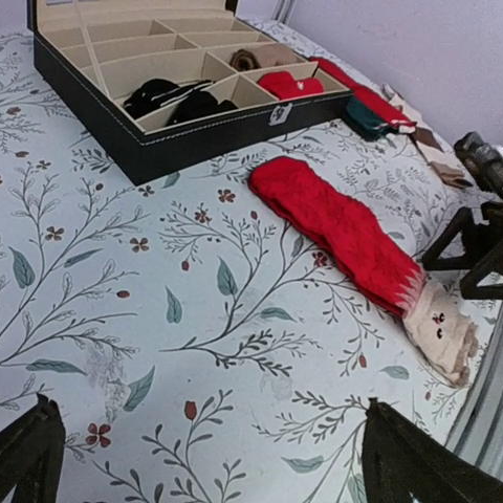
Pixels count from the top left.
1. Is the red knit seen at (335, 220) outside the sphere of radius 7in centered on the gripper fingertips? Yes or no?
Yes.
2. which way does the floral cloth seen at (212, 361) move in the image to get to the red knit, up or down?
Up.
3. Look at the red knit: is the floral cloth seen at (212, 361) to its left or its right in the photo?
Left.
